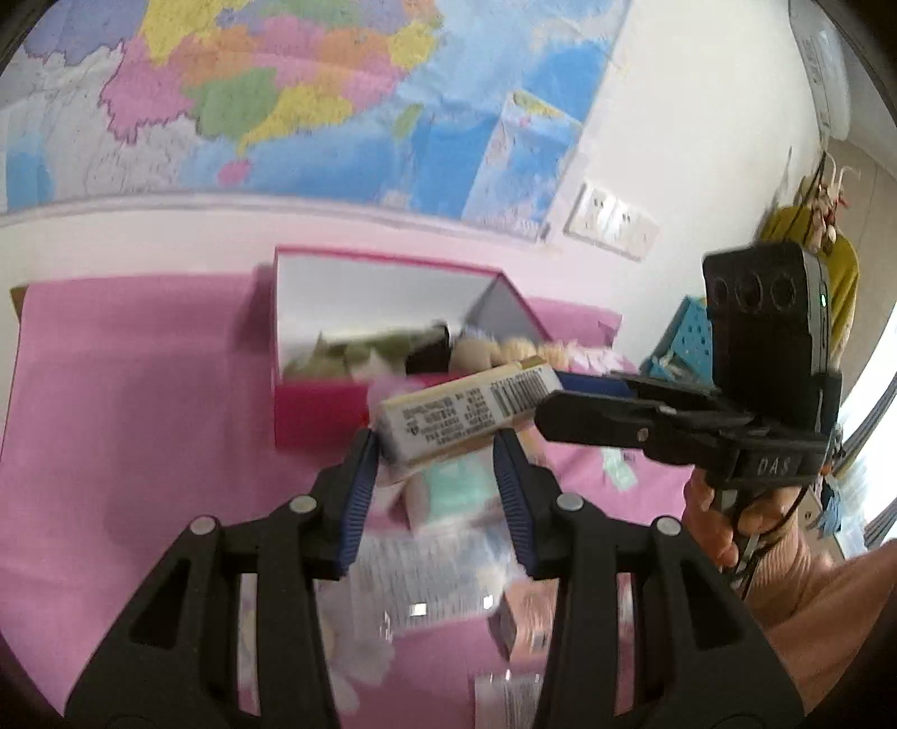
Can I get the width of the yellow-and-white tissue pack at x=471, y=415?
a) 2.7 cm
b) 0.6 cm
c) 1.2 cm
a
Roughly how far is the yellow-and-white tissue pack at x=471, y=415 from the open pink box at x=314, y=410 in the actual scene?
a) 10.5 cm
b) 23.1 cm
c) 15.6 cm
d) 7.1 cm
c
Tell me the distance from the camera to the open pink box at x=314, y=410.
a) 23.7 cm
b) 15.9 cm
a
